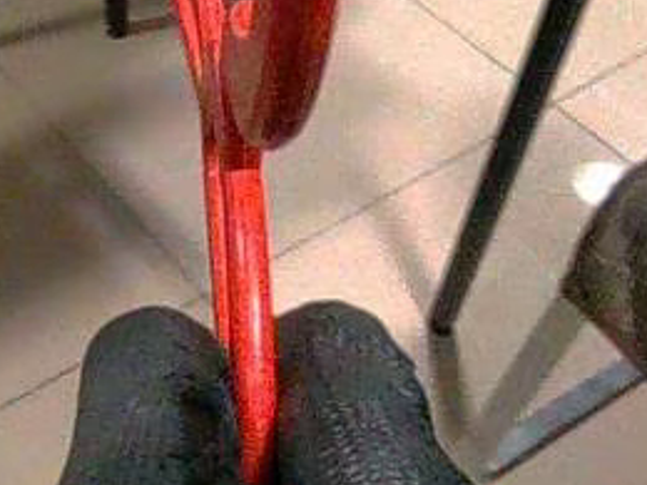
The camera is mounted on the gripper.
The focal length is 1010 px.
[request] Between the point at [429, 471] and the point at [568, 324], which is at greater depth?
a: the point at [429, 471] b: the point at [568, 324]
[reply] b
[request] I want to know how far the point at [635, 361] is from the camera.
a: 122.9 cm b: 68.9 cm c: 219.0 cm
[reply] b
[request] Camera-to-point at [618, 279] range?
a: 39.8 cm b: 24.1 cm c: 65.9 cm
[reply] c
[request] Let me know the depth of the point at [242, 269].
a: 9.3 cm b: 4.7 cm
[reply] a
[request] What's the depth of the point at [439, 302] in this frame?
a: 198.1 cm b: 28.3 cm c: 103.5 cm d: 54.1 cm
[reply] c
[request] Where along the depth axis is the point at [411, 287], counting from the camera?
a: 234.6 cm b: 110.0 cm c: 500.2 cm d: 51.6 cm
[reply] b
